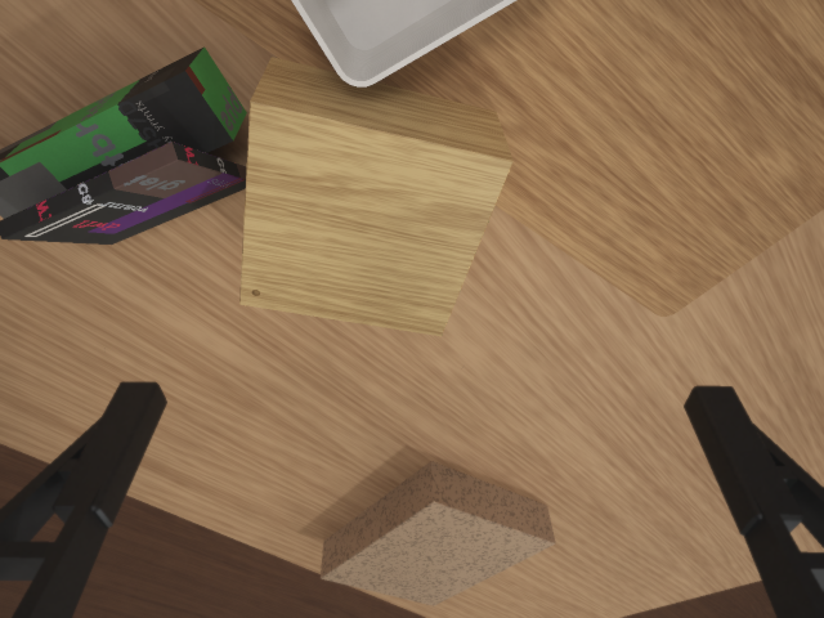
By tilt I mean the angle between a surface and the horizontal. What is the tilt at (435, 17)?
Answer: about 89°
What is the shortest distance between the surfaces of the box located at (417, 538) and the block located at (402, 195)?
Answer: about 8.9 in
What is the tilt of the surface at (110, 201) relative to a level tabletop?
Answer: about 49°
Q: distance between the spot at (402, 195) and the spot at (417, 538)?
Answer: about 15.7 in
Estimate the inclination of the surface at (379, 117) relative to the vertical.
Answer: about 0°
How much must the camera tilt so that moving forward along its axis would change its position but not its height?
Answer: about 47°
